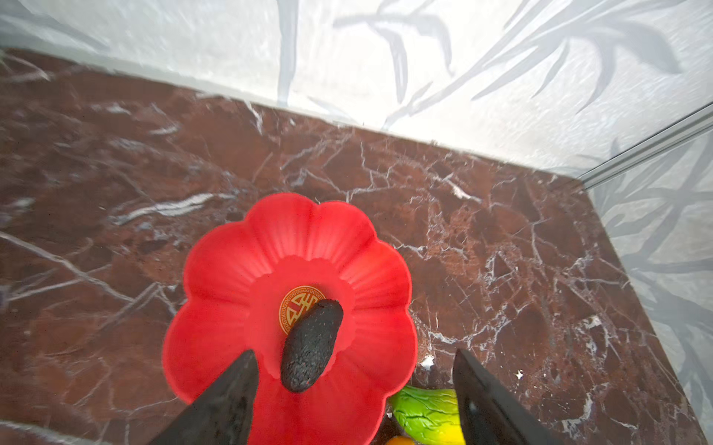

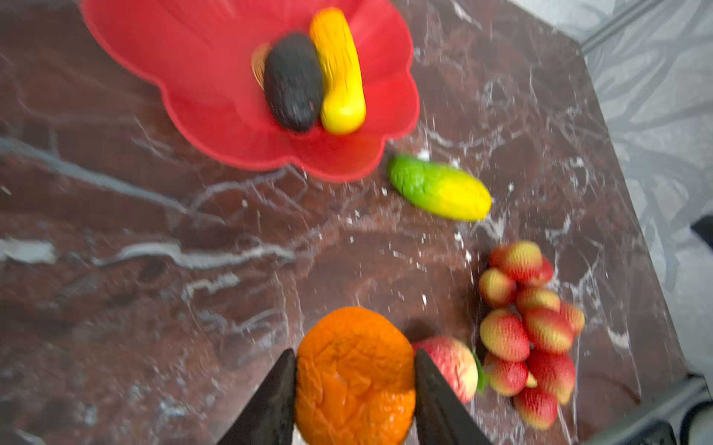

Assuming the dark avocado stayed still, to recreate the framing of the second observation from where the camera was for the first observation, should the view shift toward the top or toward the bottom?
toward the bottom
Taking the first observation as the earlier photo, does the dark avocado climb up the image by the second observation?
yes
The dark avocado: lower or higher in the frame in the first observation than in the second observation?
lower
